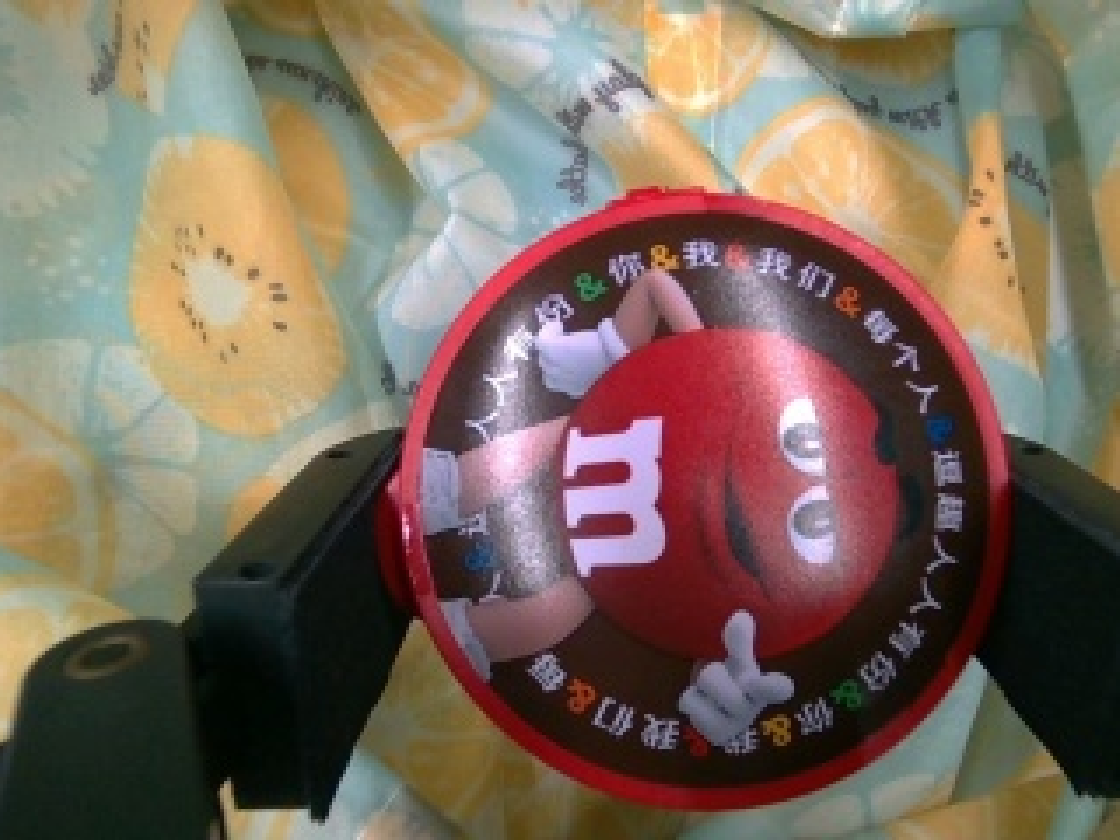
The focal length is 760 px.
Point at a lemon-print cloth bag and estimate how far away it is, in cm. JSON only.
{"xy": [208, 194], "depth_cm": 11.1}
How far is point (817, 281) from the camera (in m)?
0.08
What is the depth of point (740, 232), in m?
0.08
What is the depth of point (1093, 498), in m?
0.08
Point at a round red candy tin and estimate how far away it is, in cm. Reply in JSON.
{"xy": [708, 474], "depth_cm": 8.0}
